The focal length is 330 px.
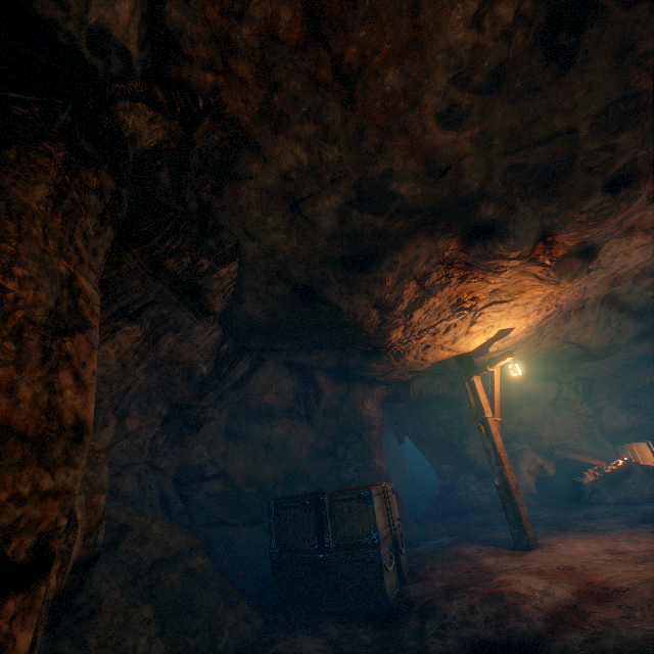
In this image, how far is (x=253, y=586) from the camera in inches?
291

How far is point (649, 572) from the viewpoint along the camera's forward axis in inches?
189

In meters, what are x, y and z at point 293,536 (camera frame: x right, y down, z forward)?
(-0.60, 3.81, 5.93)

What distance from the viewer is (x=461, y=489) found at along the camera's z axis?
48.7 feet

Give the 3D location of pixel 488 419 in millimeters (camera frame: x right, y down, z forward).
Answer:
(4168, 2380, 8414)

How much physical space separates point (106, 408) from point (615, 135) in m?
7.46

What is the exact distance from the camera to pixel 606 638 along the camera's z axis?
11.4ft

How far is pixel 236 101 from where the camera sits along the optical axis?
310 cm

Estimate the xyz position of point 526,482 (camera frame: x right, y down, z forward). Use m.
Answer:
(8.44, 6.58, 13.81)

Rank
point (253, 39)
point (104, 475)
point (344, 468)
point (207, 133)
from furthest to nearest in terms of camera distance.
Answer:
point (344, 468), point (207, 133), point (104, 475), point (253, 39)

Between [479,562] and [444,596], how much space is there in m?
2.50

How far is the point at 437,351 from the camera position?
874cm

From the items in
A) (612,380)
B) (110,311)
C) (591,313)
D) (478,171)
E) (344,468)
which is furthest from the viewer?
(612,380)

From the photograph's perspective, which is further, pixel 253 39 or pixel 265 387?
pixel 265 387

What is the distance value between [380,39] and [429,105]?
33.7 inches

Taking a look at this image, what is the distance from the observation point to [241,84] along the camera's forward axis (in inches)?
118

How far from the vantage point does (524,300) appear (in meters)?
7.30

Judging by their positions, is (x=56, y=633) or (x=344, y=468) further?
(x=344, y=468)

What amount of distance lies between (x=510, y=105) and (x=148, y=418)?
7.30 metres

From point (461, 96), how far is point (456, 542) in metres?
10.2

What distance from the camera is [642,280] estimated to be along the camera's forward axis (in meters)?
8.23

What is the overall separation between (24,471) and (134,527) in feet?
14.2

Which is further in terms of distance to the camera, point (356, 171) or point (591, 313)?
point (591, 313)
